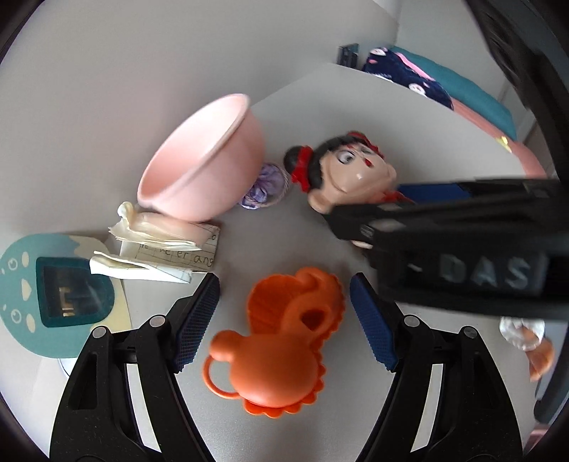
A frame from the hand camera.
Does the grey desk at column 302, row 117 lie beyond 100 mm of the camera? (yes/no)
Yes.
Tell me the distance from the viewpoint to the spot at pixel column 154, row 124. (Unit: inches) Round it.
Approx. 5 in.
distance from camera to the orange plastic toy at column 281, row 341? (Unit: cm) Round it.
Approx. 8 cm.
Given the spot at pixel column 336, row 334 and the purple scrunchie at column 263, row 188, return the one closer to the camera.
The spot at pixel column 336, row 334.
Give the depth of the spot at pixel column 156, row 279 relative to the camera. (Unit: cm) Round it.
Approx. 12 cm.
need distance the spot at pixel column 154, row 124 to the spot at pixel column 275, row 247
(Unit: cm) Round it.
Approx. 14 cm.
